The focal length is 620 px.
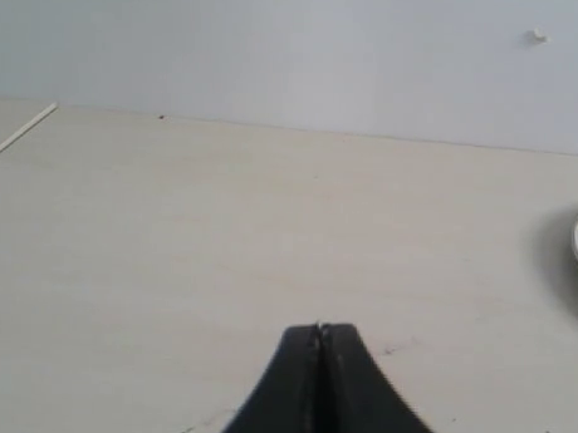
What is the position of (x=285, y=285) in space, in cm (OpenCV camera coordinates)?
(-0.2, 5.0, 45.1)

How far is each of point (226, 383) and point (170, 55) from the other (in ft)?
1.358

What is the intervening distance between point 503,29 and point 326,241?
0.960 ft

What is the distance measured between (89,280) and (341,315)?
18.1 centimetres

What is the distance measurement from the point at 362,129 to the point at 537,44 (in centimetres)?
19.7

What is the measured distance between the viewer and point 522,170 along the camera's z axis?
62.9 centimetres

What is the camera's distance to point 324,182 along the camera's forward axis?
0.591 meters

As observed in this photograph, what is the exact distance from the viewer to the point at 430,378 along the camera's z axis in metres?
0.378

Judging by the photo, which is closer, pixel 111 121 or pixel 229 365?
pixel 229 365

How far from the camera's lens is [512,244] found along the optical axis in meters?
0.510

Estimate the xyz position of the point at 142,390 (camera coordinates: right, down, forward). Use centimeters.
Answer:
(-8.4, 10.1, 36.3)

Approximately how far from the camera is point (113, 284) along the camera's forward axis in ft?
1.462

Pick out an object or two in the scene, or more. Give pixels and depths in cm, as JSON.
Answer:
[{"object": "plain white wall", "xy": [289, 20], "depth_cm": 62.8}]

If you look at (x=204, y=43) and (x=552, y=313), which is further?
(x=204, y=43)

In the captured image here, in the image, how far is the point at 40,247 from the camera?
1.579ft

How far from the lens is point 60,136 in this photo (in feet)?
2.146

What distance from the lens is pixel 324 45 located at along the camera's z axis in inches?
25.10

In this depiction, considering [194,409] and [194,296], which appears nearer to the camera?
[194,409]
